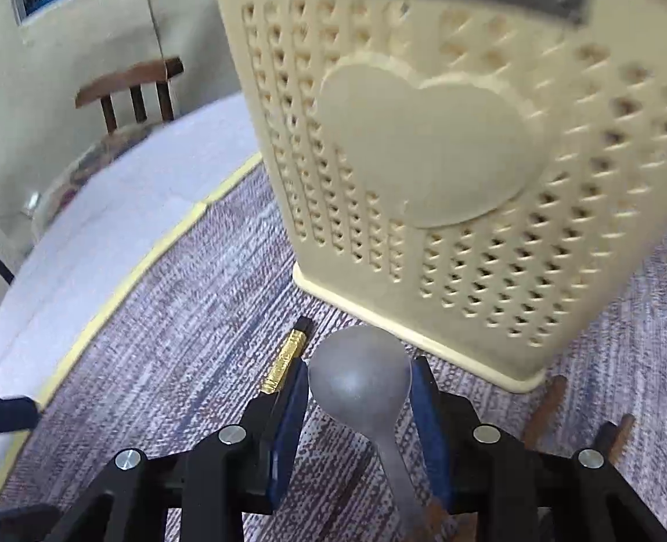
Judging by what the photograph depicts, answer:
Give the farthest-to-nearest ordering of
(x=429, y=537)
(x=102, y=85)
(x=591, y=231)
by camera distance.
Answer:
(x=102, y=85) → (x=429, y=537) → (x=591, y=231)

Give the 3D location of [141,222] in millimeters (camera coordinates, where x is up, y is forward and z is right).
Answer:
(35, 228, -138)

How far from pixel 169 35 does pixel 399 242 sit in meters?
0.828

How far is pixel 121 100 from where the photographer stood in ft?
2.005

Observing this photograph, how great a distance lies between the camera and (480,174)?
0.076m

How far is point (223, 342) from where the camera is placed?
0.163m

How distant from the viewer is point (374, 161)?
0.306ft

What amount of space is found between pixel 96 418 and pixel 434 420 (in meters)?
0.159

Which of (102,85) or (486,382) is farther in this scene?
(102,85)

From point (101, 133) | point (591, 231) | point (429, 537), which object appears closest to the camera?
point (591, 231)

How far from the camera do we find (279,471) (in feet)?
0.238

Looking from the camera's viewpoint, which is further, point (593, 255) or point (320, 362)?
point (320, 362)

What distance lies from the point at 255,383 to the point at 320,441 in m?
0.039

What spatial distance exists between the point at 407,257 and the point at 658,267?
191 millimetres

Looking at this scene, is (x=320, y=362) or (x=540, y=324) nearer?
(x=540, y=324)

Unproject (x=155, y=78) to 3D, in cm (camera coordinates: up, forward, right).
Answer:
(35.0, 52.6, -32.9)

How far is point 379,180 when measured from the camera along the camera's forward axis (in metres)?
0.098

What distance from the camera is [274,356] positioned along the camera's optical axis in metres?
0.156

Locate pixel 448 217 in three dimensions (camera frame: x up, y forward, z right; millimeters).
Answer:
(14, 91, 31)

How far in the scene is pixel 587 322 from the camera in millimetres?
90

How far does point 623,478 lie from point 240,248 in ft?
0.657

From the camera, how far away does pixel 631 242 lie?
0.200 ft

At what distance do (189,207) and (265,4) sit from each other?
17.9cm
